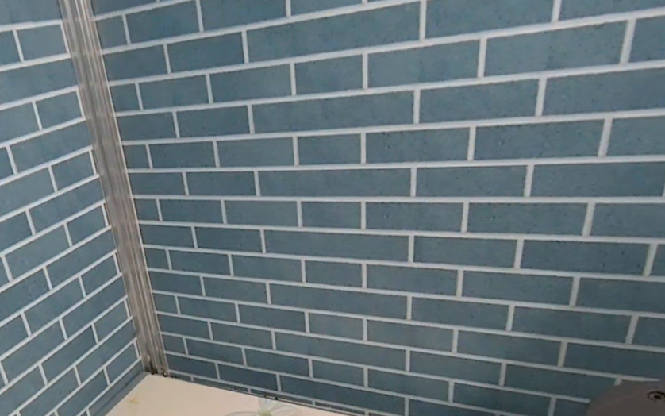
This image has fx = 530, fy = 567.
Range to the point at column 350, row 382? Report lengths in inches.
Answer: 33.2 inches.
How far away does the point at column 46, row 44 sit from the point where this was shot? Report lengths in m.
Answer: 0.752 meters.
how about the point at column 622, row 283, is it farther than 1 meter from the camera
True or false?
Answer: False.
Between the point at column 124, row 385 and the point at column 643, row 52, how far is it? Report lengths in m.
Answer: 0.835 meters.
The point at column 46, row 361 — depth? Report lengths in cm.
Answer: 73.1 centimeters.
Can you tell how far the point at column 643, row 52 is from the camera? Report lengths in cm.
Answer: 62.5 centimeters.
